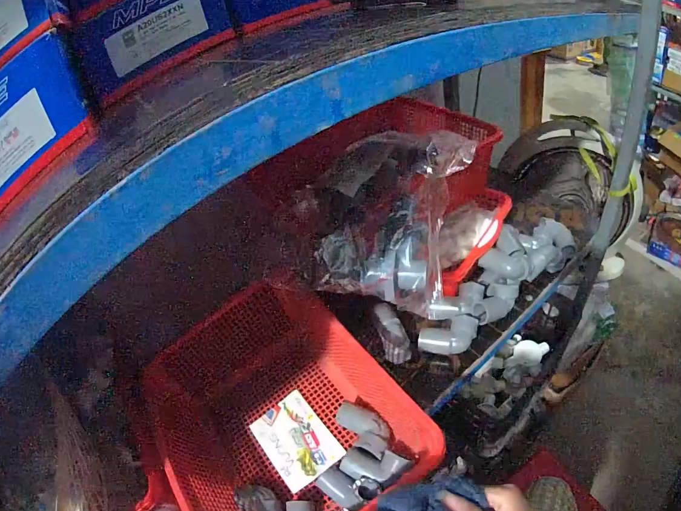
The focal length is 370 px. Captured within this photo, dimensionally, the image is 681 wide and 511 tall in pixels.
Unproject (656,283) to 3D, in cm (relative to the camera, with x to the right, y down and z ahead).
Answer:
(161.8, 10.0, 140.3)

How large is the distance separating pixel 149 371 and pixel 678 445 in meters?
1.684

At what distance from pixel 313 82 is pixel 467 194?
457mm

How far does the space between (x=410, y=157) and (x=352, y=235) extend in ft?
0.400

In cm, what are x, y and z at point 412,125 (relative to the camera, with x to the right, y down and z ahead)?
(10.4, -20.3, 54.3)

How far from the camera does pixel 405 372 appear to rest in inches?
18.81

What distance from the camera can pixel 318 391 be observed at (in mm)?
486

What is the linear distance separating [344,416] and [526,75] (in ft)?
9.624

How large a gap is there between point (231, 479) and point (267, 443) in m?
0.075

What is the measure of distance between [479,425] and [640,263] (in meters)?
1.543

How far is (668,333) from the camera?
48.11 inches

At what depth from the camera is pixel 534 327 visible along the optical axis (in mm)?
753

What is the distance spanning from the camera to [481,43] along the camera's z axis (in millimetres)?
198

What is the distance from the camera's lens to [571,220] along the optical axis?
0.595 meters

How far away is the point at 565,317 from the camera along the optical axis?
681mm

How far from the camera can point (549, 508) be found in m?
0.478

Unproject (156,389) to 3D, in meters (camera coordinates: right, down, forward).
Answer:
(-0.282, 0.183, 0.477)

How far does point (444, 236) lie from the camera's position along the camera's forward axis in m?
0.550
